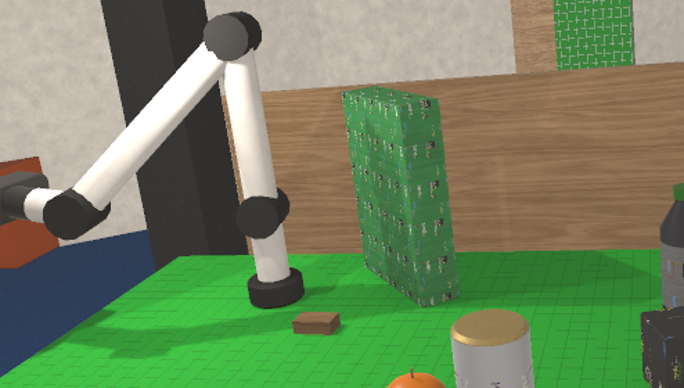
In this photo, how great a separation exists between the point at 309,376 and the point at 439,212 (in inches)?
10.75

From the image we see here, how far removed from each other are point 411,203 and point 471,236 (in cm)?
51.5

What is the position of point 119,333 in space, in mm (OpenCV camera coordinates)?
(-301, 190, 1179)

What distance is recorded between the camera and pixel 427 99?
106.0cm

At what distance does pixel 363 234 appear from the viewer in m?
1.265

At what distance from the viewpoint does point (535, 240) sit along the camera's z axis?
4.968 ft

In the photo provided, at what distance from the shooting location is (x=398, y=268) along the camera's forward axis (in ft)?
3.801

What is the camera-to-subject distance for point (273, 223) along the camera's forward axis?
3.774 feet

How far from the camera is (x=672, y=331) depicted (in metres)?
0.776

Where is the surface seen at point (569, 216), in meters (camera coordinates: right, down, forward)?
(0.412, 0.042, 1.479)

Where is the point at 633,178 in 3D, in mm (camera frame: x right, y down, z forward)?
(510, -28, 1419)

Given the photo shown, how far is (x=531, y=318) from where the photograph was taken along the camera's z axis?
3.367 ft

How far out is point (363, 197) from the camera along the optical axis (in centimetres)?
122.9

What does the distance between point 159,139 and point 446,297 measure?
16.91 inches

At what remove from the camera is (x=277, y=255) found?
117.9 cm
